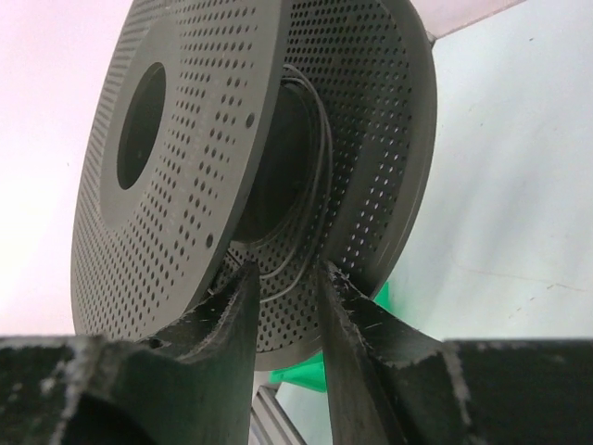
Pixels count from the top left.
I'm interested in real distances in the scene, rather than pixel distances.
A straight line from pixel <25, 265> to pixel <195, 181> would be 58cm long.
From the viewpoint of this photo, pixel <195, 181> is 12cm away.
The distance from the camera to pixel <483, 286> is 43cm.
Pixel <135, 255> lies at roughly 14cm from the camera.
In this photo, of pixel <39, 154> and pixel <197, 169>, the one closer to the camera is pixel <197, 169>.
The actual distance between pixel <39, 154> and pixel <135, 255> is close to 53cm.
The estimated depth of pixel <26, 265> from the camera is 56cm.
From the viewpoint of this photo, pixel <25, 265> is 56cm away.
